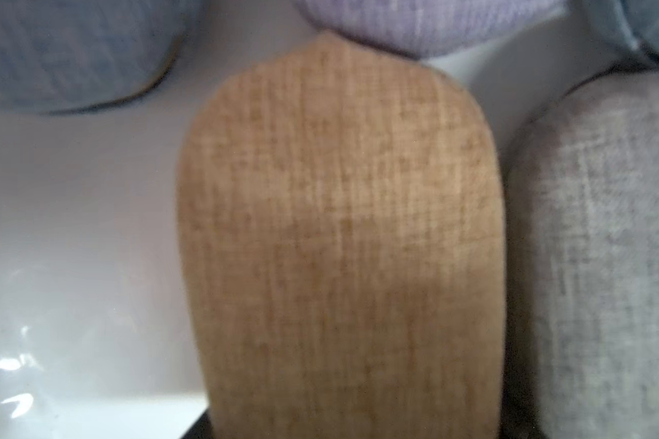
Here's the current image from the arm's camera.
Which vertical edge of the picture, left or right, is furthest from the grey case located at (x=647, y=272)?
Left.
In which direction, left or right, would the grey case located at (x=647, y=272) travel across the frame if it were taken away from the middle?
Right.
